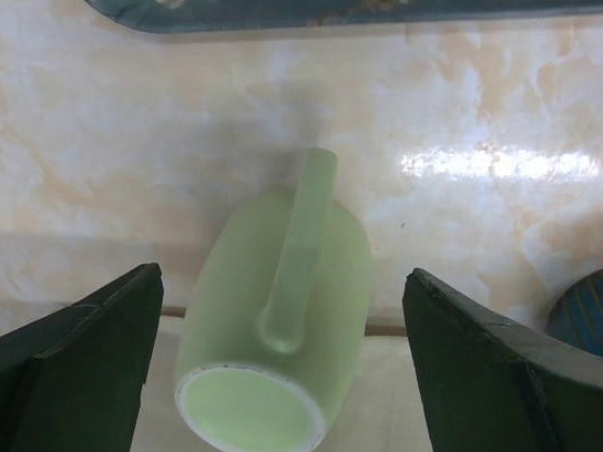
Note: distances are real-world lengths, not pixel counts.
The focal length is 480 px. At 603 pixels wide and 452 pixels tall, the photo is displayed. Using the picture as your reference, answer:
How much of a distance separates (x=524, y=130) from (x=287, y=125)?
0.335ft

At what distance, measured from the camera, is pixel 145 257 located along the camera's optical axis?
27.9cm

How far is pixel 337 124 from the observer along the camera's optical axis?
0.713 feet

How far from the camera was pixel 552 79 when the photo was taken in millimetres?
193

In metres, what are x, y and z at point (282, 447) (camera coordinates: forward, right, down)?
(0.183, -0.008, 0.084)

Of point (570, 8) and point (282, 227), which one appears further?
point (282, 227)

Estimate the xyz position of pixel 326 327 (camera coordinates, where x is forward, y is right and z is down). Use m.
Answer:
(0.179, 0.009, 0.038)

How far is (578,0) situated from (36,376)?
19.1cm

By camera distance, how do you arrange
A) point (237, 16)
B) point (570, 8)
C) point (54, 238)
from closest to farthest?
point (570, 8) → point (237, 16) → point (54, 238)

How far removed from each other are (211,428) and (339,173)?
12.5 cm

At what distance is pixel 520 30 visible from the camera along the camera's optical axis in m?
0.186

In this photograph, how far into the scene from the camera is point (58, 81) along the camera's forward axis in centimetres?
22.7

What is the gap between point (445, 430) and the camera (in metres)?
0.113

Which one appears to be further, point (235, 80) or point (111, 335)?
point (235, 80)

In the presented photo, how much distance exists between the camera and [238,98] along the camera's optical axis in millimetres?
217

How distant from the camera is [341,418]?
246 millimetres

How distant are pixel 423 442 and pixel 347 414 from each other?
0.127 feet

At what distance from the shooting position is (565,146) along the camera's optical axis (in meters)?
0.207

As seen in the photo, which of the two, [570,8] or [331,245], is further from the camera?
[331,245]

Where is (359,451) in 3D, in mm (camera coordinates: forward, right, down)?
(233, 28, 109)

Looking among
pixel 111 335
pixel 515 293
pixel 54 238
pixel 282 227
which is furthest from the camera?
pixel 54 238

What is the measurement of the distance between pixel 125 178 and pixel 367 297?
140mm

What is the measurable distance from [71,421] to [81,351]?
1.3 cm
